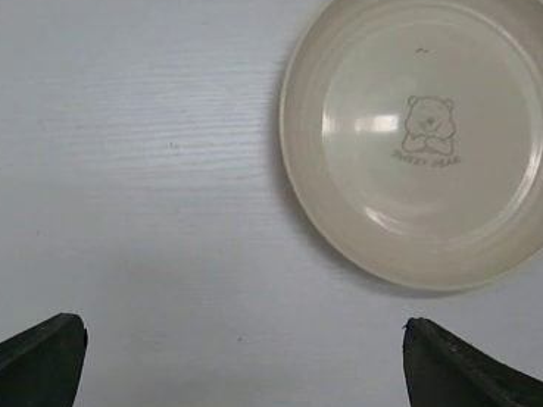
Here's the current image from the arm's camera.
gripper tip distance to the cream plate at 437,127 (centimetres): 27
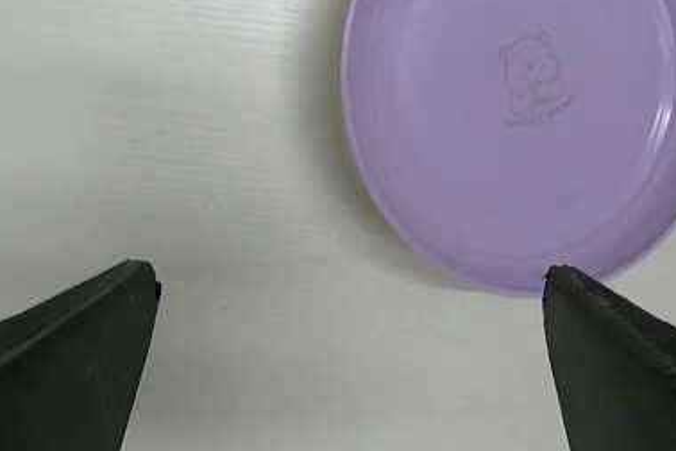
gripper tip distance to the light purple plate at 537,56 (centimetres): 22
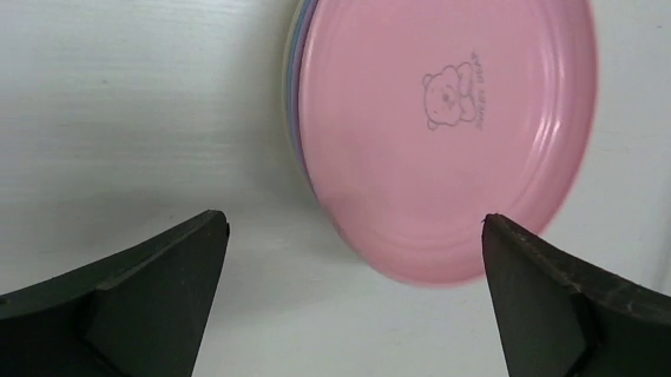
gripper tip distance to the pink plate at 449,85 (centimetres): 14
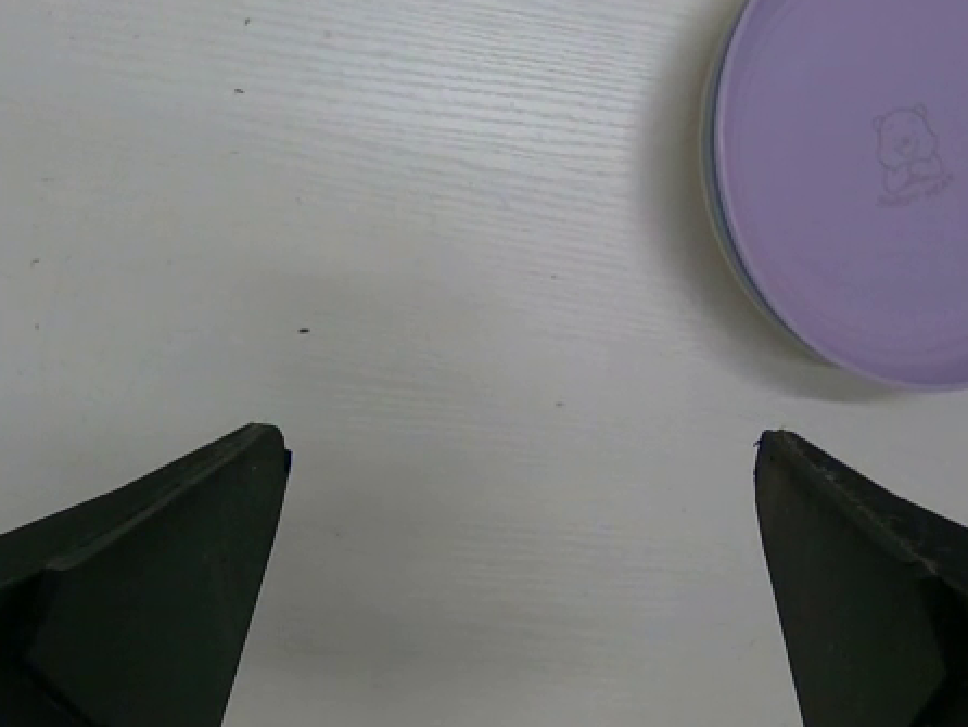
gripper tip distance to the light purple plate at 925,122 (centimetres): 29
